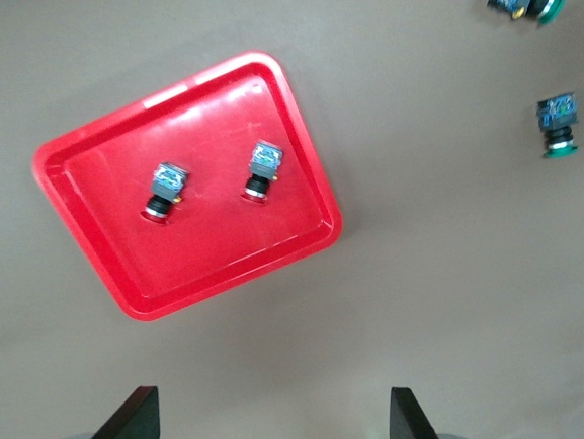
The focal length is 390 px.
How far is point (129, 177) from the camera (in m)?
0.514
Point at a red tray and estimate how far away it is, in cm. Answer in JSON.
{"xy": [94, 193], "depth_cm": 51.6}
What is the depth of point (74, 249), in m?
0.540
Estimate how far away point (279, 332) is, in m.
0.604
